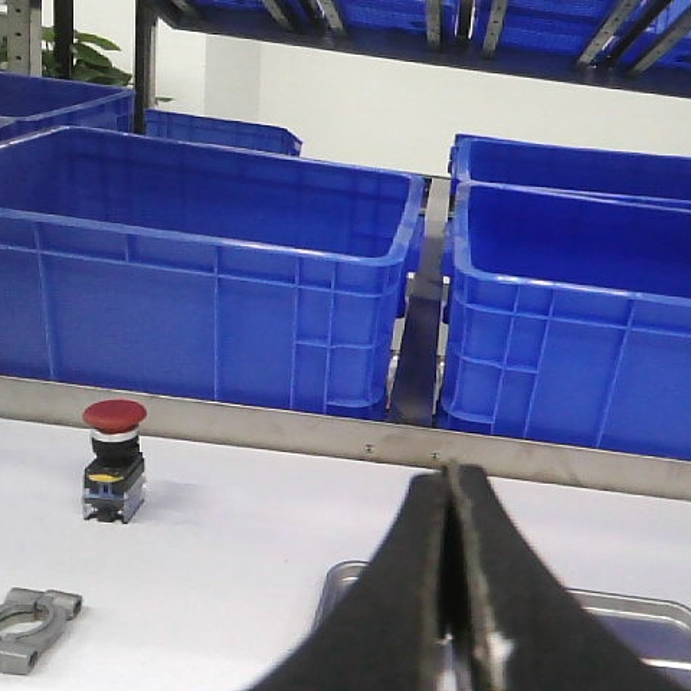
1. How far the fingers are from the tray seen at (658,618)?
Approximately 38.6 cm.
